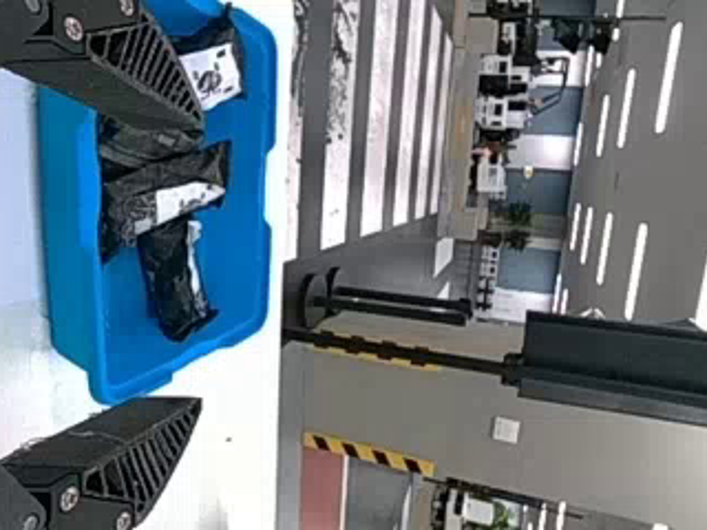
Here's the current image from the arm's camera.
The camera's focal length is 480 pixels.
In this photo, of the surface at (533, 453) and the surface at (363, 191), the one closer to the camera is the surface at (533, 453).
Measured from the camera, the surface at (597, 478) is 235 centimetres away.
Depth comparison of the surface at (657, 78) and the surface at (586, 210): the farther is the surface at (586, 210).
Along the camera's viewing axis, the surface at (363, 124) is 328 centimetres out.
